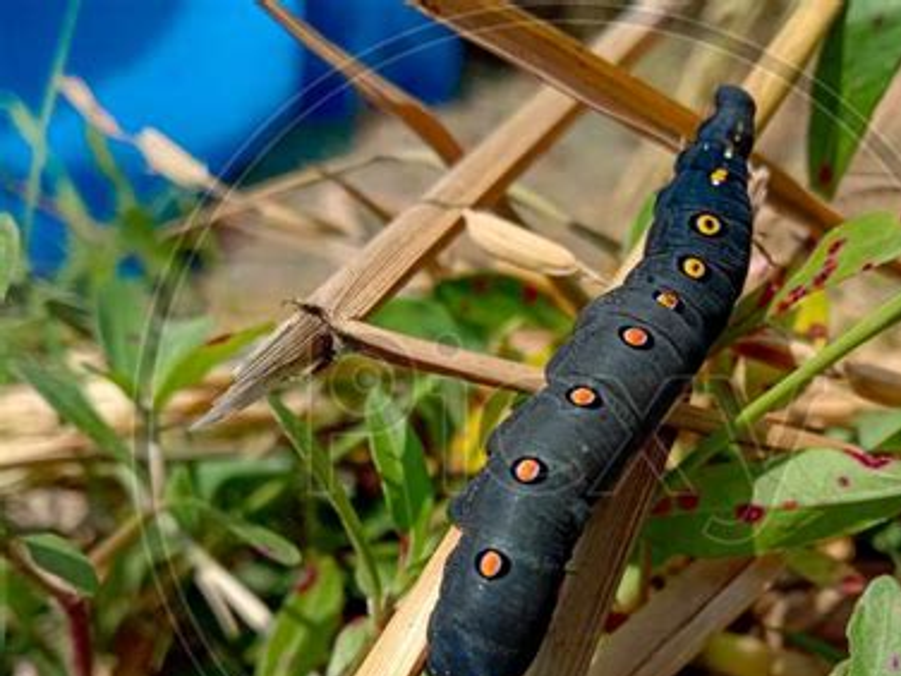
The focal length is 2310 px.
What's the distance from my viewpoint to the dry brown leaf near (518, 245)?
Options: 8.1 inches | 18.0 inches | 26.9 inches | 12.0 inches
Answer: 12.0 inches
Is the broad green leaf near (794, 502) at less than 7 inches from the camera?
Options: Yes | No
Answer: No
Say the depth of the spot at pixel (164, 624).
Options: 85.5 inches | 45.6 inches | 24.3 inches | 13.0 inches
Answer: 13.0 inches
